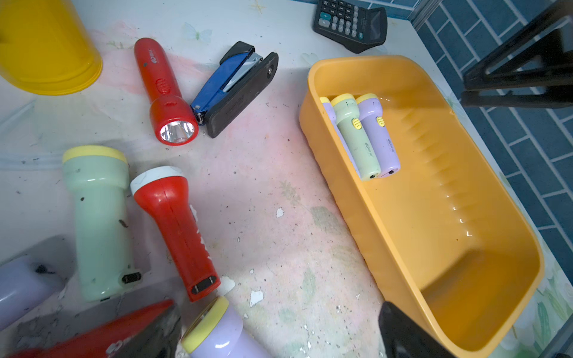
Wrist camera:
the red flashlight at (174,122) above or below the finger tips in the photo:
above
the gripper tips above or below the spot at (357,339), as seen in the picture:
above
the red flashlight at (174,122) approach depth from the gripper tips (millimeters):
158
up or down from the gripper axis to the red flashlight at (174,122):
up
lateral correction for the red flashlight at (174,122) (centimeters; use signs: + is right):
-11
